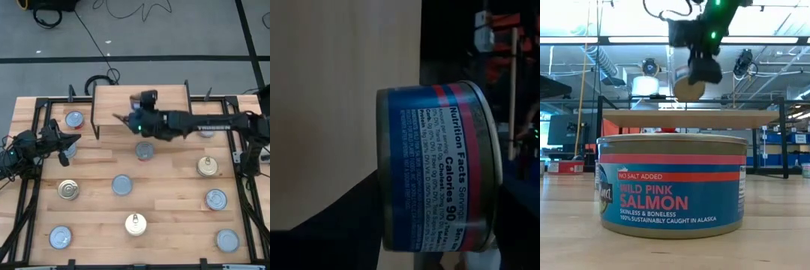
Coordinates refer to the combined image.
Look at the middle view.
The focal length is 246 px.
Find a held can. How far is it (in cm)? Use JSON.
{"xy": [438, 165], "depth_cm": 8.8}
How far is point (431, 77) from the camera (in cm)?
205.0
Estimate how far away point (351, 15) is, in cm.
18.5
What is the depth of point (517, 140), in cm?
259.3
